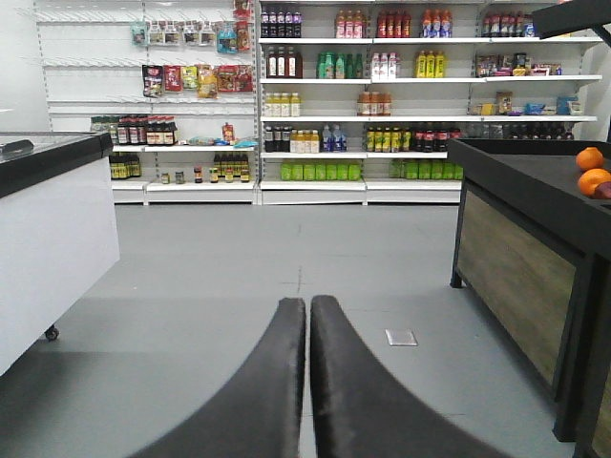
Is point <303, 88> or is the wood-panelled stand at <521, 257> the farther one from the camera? point <303, 88>
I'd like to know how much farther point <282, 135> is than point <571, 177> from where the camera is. about 2.48 m
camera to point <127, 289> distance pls about 2.39 m
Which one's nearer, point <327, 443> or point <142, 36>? point <327, 443>
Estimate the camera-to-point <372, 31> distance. about 3.89 m
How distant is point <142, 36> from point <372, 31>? about 1.89 m
